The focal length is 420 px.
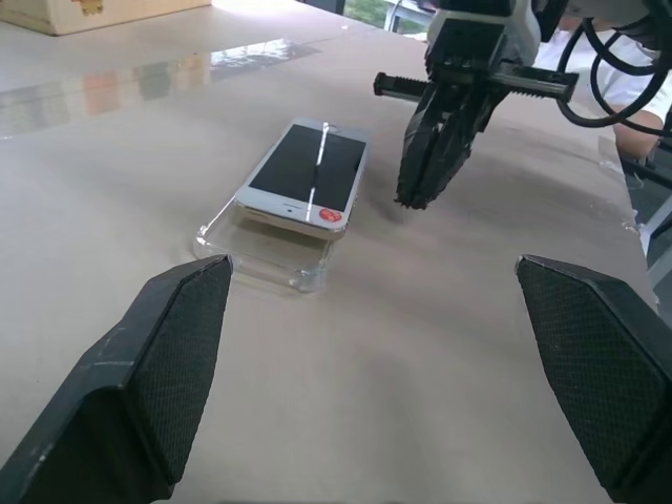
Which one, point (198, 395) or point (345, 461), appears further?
point (345, 461)

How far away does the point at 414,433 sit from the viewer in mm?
142

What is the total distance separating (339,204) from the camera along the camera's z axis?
0.222m

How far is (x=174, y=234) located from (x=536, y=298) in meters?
0.161

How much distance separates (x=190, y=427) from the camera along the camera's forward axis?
0.075 meters

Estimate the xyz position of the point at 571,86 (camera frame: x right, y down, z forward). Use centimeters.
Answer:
(11.8, -8.4, 20.4)

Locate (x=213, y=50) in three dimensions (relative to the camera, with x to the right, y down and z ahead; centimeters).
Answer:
(-12.6, -21.1, 42.6)

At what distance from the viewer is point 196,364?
0.257 feet

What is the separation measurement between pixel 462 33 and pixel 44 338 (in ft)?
0.757

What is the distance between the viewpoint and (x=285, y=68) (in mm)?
424

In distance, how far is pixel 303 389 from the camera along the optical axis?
14.6 cm

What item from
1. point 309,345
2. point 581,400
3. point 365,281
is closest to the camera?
point 581,400

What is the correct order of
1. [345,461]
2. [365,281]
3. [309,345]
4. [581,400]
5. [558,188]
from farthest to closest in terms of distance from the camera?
[558,188] → [365,281] → [309,345] → [345,461] → [581,400]

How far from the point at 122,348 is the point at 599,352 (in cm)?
7.8

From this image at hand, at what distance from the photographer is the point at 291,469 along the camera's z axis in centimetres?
12.4

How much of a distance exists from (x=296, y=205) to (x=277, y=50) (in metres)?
0.335

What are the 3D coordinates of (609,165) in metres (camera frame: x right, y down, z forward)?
(0.269, -0.087, 0.400)

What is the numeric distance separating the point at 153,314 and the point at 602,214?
337 millimetres

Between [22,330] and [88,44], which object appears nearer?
[22,330]

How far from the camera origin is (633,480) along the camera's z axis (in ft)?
0.207

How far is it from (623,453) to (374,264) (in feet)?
0.494

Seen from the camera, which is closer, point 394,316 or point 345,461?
point 345,461

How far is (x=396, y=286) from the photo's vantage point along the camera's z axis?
0.656ft
